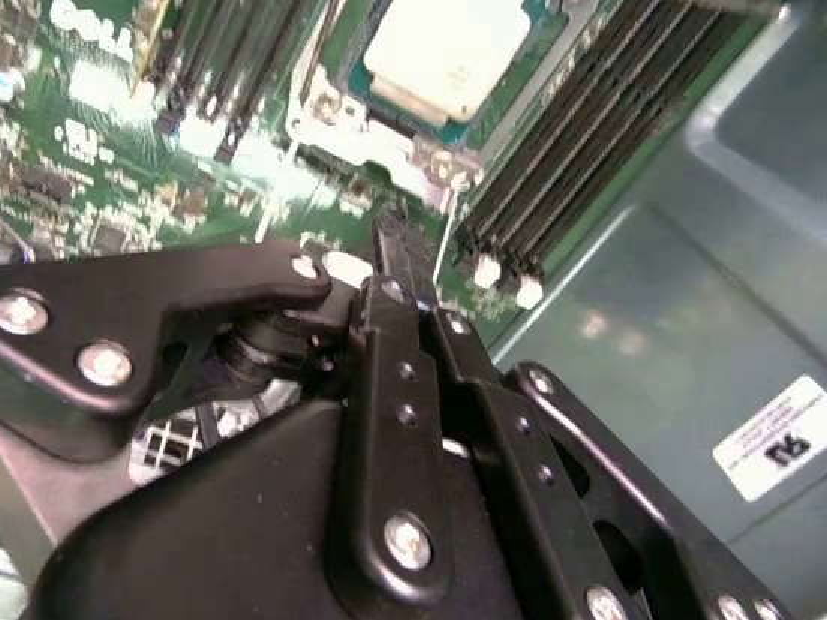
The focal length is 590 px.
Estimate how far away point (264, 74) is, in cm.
19.4
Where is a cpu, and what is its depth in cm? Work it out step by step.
Position in the image: (456, 30)
Endpoints: (393, 1), (506, 68)
Size in pixels = √((506 − 393)² + (68 − 1)²) = 131 px
Physical size ≈ 4.2 cm
Depth = focal length × physical size ÷ size in pixels = 590 × 4.2 ÷ 131 = 18.9 cm
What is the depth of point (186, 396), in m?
0.102
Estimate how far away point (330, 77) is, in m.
0.194
